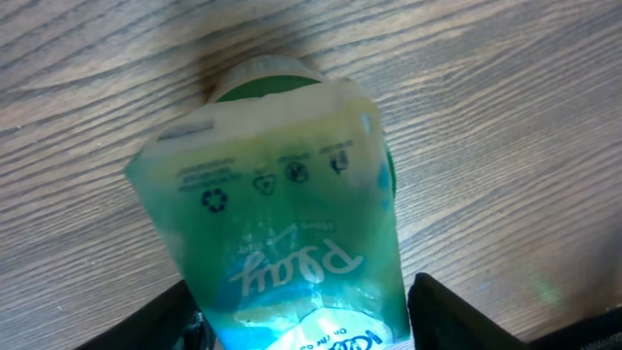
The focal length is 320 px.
Operator: How far across, left or right, is the teal packet near [259, 178] from the jaws, in inches?
Robot: Left: 0.4 in.
Operator: How much up-down offset separates the teal packet near [259, 178] from the TCP's approach line in the tool frame?
A. down: 1.7 in B. up: 1.7 in
Robot: B.
